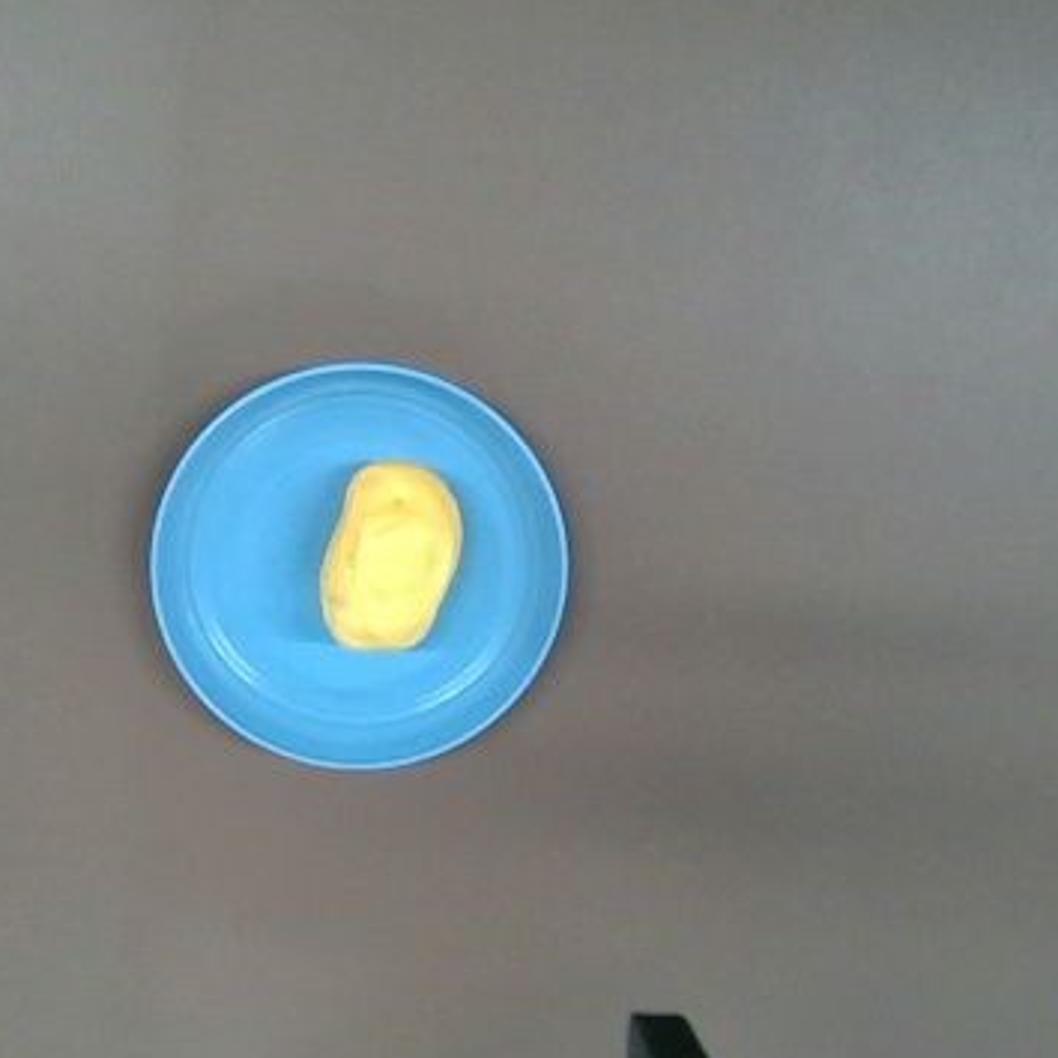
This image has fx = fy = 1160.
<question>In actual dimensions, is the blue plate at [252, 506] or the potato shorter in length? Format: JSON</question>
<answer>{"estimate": "potato"}</answer>
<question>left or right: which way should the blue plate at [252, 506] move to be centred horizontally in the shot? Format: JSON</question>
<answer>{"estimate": "right"}</answer>
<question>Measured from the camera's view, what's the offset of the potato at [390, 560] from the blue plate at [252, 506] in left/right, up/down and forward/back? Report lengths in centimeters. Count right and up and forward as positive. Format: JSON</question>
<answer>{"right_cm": 6.5, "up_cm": -2.8, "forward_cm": -4.1}</answer>
